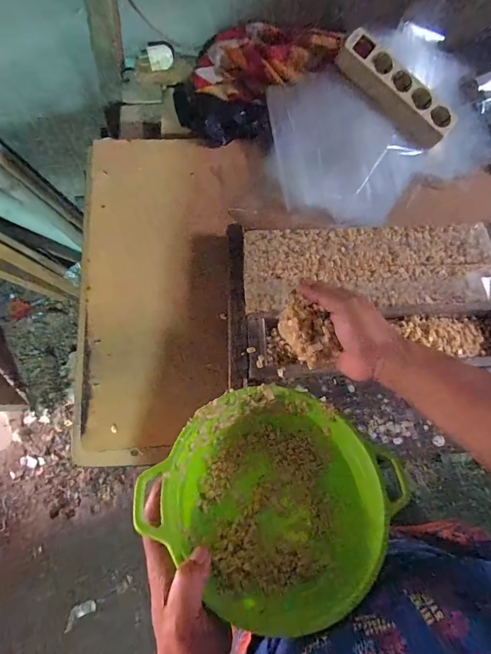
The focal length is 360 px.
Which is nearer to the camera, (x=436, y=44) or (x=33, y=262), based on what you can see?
(x=436, y=44)

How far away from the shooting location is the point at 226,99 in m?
0.649

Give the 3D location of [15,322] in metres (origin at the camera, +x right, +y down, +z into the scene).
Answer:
(-0.977, -0.017, 1.545)

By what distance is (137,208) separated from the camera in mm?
596

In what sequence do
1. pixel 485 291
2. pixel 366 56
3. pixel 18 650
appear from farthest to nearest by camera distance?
1. pixel 18 650
2. pixel 366 56
3. pixel 485 291

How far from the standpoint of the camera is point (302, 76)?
2.013 ft

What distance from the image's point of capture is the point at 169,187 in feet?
2.023

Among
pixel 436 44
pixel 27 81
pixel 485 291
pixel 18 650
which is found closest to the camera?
pixel 485 291

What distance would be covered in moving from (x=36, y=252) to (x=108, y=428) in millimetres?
959

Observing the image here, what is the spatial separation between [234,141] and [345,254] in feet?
0.967

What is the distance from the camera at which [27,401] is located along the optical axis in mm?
1430

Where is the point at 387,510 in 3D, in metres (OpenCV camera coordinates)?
(0.132, 0.170, 0.338)

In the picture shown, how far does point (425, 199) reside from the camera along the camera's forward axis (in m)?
0.640

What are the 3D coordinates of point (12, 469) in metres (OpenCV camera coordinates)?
(-0.877, 0.538, 1.371)

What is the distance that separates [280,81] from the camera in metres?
0.628

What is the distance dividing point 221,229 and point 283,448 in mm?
357

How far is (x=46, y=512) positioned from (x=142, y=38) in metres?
1.423

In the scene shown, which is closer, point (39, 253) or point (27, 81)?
point (27, 81)

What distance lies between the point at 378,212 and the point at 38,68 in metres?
0.750

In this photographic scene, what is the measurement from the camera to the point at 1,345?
1544 mm

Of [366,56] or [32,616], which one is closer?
[366,56]

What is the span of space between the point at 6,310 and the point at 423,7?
1.695 m

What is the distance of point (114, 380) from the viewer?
1.691ft
